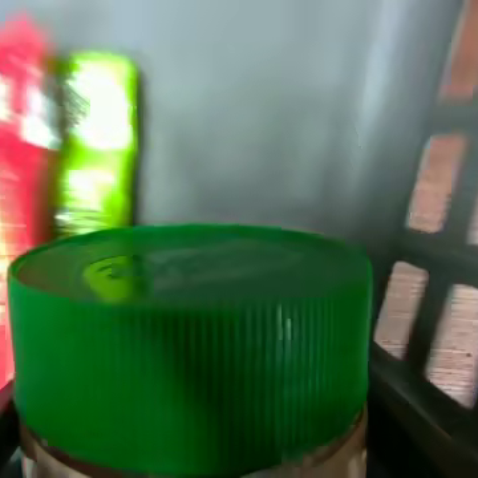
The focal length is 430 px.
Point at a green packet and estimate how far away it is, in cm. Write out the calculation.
Location: (97, 73)
Edges: (64, 143), (137, 146)
Span in the image = sqrt((137 - 64)**2 + (146 - 143)**2) = 73 px
Real span ~ 2.0 cm
Distance from the camera = focal length * real span / span in the image = 430 * 2.0 / 73 = 11.8 cm
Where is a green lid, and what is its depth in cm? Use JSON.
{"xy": [189, 325], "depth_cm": 5.6}
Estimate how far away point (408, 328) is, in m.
0.118
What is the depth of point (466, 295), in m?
0.103
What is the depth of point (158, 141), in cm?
12.8
